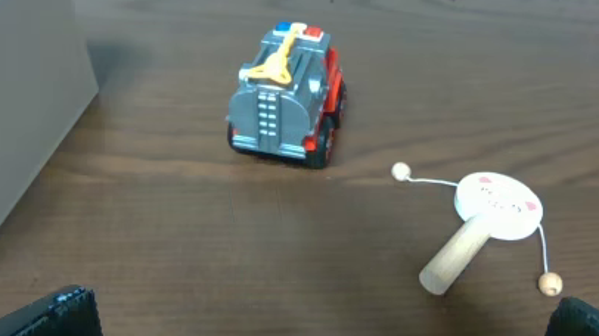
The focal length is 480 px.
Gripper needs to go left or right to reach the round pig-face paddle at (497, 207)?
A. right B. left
A. right
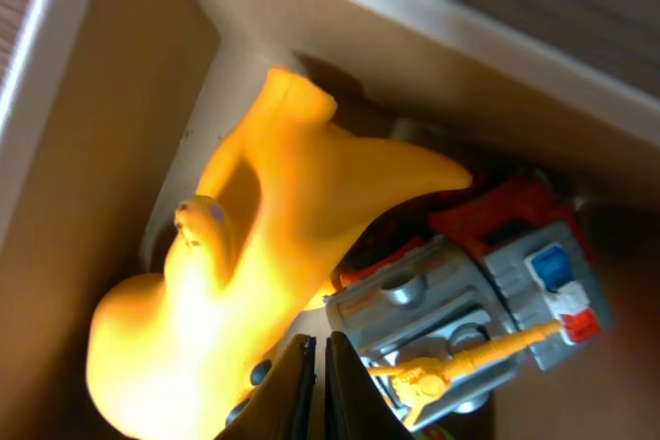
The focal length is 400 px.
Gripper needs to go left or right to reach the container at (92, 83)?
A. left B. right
A. left
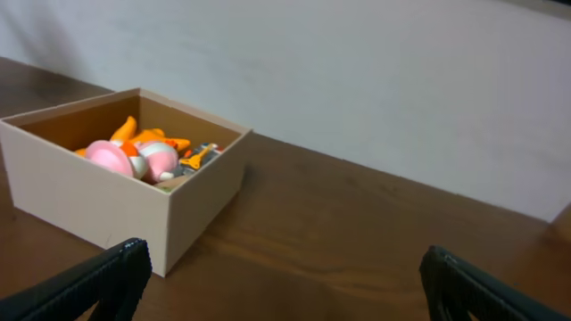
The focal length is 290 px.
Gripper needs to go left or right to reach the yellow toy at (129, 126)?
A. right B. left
B. left
